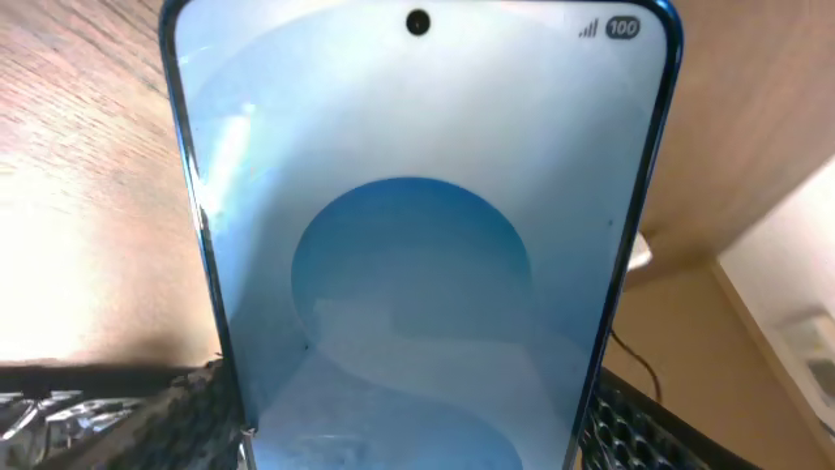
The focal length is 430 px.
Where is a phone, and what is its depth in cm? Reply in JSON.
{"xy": [419, 136], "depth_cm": 6.5}
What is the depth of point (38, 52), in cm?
12.8
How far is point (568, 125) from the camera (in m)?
0.064
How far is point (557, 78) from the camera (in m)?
0.061
